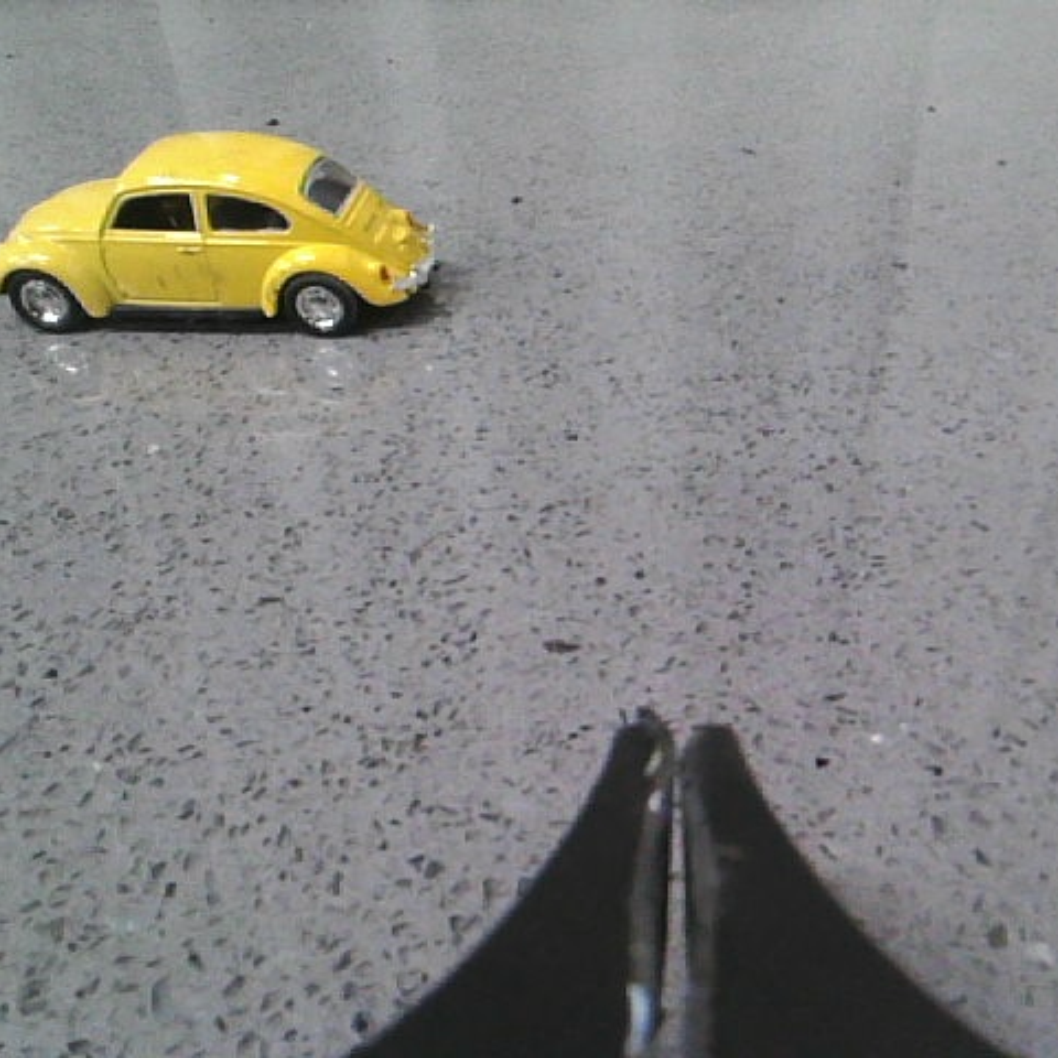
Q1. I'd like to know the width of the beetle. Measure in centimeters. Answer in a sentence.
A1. A grasp on the beetle requires a jaw opening of about 4.7cm.

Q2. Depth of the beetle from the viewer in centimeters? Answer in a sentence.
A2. The beetle has a depth from the camera of 27.0cm.

